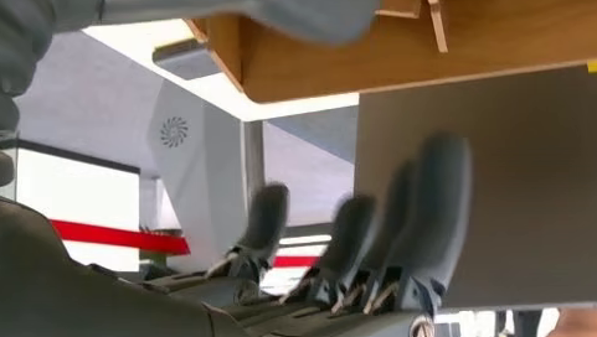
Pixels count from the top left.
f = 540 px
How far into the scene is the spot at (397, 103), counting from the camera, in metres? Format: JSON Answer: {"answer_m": 0.342}
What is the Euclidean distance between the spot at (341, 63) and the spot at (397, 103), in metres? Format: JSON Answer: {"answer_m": 0.099}
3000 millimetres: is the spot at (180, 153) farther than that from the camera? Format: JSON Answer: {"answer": false}
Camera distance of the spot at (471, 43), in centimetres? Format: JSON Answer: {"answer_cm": 23.2}
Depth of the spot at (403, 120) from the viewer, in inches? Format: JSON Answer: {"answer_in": 13.2}
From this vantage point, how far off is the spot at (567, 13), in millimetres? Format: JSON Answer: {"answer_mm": 219}
